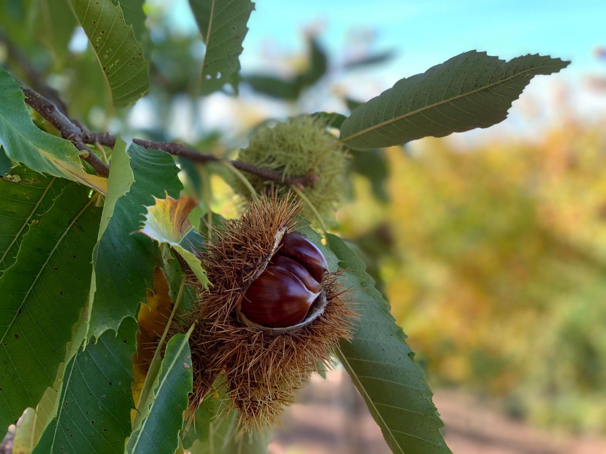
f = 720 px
Using depth, how far is the yellow leaf at 150,331 from the spiny chestnut husk at 264,312?
The distance is about 1.7 inches.
Quick question, how long is the spiny chestnut husk at 264,312?
Roughly 3.3 inches at its longest.
